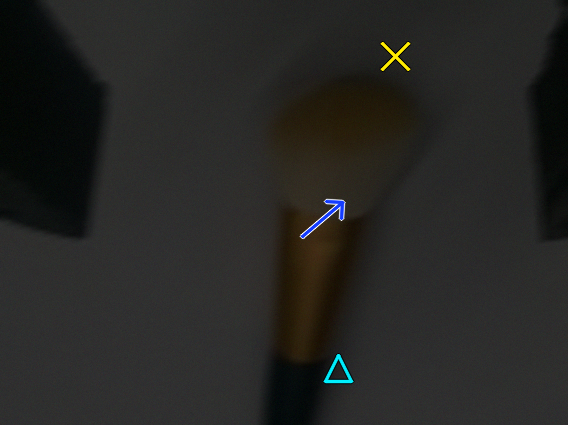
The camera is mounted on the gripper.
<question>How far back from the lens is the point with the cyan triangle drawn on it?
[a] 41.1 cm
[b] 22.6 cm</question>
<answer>[b] 22.6 cm</answer>
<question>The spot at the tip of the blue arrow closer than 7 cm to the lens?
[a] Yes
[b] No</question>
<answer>[b] No</answer>
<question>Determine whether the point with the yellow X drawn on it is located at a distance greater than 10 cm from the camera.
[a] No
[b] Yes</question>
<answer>[b] Yes</answer>
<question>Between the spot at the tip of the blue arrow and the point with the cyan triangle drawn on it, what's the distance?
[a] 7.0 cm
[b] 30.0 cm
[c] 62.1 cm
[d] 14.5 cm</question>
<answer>[a] 7.0 cm</answer>
